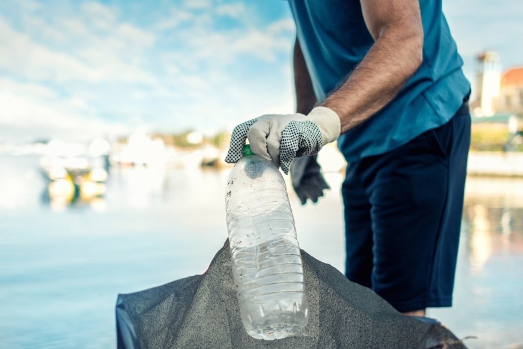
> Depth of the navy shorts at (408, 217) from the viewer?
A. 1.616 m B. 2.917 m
A. 1.616 m
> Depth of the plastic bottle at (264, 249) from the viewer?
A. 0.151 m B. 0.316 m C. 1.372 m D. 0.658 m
C. 1.372 m
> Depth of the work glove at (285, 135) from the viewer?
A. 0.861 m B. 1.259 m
B. 1.259 m
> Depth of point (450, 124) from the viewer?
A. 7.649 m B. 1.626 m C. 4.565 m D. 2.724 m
B. 1.626 m
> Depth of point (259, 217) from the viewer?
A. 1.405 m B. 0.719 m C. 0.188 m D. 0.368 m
A. 1.405 m
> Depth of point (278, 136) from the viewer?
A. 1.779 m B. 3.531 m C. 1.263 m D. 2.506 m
C. 1.263 m
